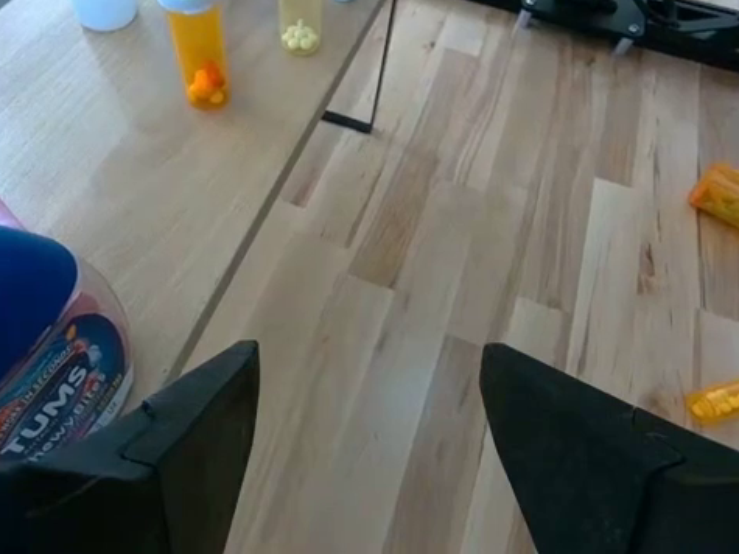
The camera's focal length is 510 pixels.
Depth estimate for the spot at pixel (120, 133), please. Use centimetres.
~24.0 cm
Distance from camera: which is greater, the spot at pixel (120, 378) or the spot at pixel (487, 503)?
the spot at pixel (487, 503)
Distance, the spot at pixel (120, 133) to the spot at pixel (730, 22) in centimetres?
~58.0 cm
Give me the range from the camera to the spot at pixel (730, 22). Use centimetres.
~51.8 cm
